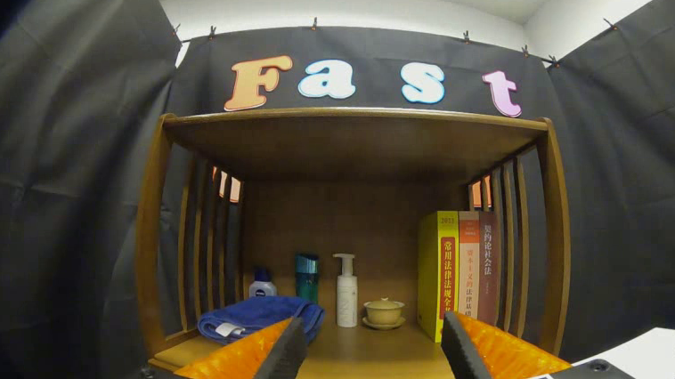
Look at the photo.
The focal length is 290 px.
Give a pixel on a wooden cabinet, and its distance along the optical axis in cm. (Use NOT_FOUND if it's out of view.)
(352, 230), 68 centimeters

Where in the image do you see a teal bottle, and how far from the camera (in cm)? (Use NOT_FOUND if it's out of view.)
(306, 276), 60 centimeters

Check whether the camera can see a white pump bottle.
yes

I'd like to know which is nearer the camera: the spot at pixel (574, 213) or the spot at pixel (461, 198).
The spot at pixel (461, 198) is closer to the camera.

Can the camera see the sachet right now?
no

